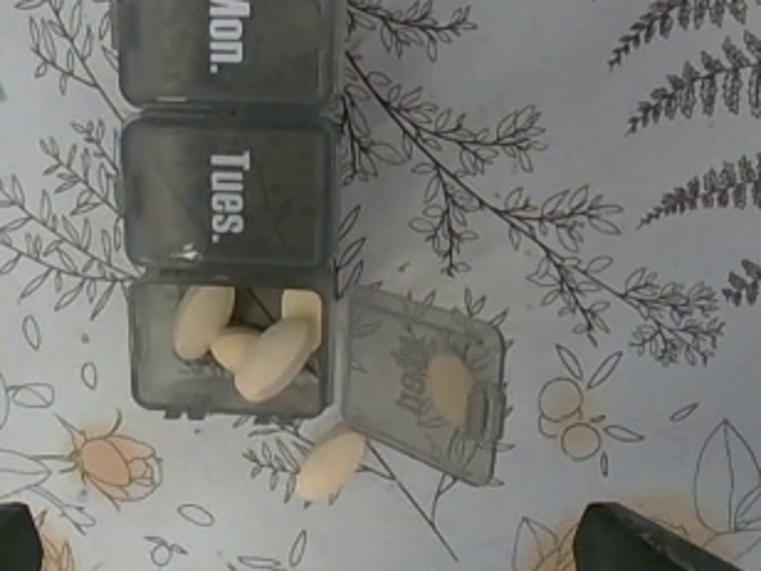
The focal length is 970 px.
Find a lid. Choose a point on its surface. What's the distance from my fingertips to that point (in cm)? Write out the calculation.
Where the fingertips would meet: pixel (299, 532), depth ~ 14.9 cm
Lid: pixel (221, 18), depth ~ 16.4 cm
Forward = object depth - fingertip depth = 16.4 - 14.9 = 1.5 cm
Right of the fingertips ~ -1.4 cm
Down from the fingertips ~ -8.5 cm
Total distance = sqrt(forward**2 + right**2 + down**2) = sqrt(1.5**2 + (-1.4)**2 + (-8.5)**2) = 8.7 cm
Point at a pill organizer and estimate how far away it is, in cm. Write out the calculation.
Position in the image: (221, 191)
Edge pixels: (119, 194), (334, 194)
Apparent span = 334 - 119 = 215 px
Physical span ~ 3.9 cm
Depth = focal length * physical span / apparent span = 970 * 3.9 / 215 = 17.6 cm
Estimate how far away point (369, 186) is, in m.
0.193
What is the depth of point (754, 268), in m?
0.190
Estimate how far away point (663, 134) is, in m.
0.183
